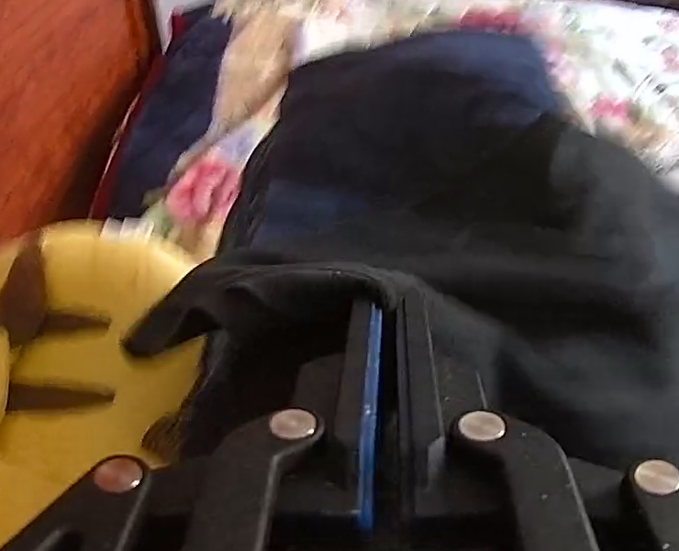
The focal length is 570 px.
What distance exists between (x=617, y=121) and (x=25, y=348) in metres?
0.930

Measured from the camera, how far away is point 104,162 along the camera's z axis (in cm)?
92.8

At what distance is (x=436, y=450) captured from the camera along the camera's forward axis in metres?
0.081

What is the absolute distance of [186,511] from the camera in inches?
2.84

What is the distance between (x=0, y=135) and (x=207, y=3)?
2.422 feet

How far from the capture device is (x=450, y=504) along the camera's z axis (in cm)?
7.2

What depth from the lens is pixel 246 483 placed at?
72 mm

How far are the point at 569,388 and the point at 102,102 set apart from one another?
3.140 ft

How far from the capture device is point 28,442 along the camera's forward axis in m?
0.339

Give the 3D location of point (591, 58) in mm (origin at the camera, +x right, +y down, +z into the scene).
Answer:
(521, -438, 1020)

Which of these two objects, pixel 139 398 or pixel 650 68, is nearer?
pixel 139 398

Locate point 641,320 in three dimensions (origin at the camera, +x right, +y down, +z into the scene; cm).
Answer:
(10.1, 1.9, 17.3)

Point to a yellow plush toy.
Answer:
[51, 386]

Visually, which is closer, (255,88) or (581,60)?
(255,88)

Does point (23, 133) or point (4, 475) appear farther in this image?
point (23, 133)

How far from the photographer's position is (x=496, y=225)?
21.7cm

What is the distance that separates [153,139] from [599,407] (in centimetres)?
77.4

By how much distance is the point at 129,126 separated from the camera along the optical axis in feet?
2.731
